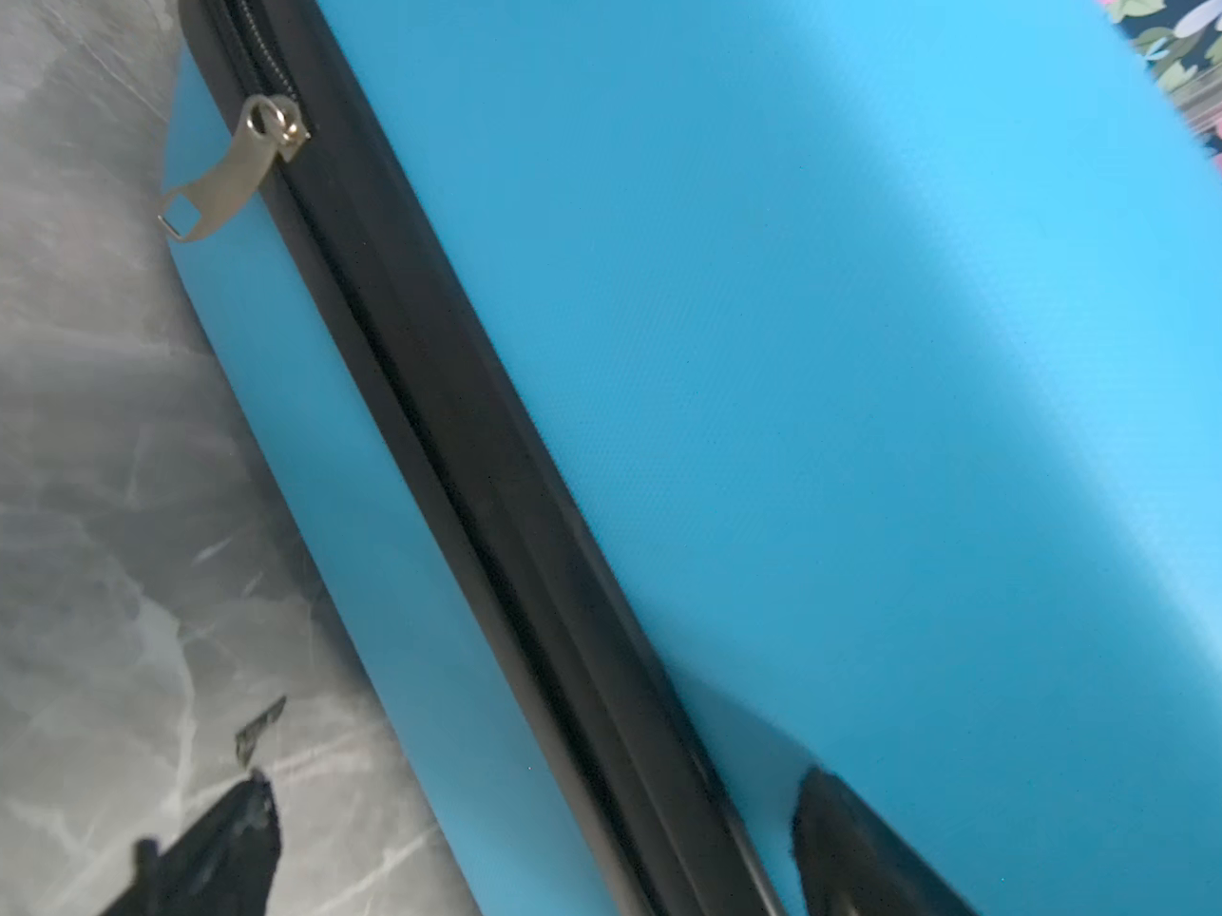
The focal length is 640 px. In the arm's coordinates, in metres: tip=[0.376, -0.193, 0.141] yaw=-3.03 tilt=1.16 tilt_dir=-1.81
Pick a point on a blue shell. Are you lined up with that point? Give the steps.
Blue shell: at (852, 319)
Spot straight below the gripper: (256, 859)
Gap right in the picture ~ -0.001 m
Gap up in the picture ~ 0.046 m
Picture right, in the arm's axes = (cos(yaw), sin(yaw)) = (cos(-3.03), sin(-3.03)) = (-0.994, -0.111)
Picture up, in the arm's axes = (-sin(yaw), cos(yaw)) = (0.111, -0.994)
Move = gap right * picture right + gap up * picture up = -0.001 * (-0.994, -0.111) + 0.046 * (0.111, -0.994) = (0.006, -0.046) m
Target = tip + move = (0.376, -0.193) + (0.006, -0.046) = (0.382, -0.239) m
Distance to move = sqrt(0.006**2 + (-0.046)**2) = 0.046 m
Lined up (within 0.02 m)? 0.046 >= 0.02, so no
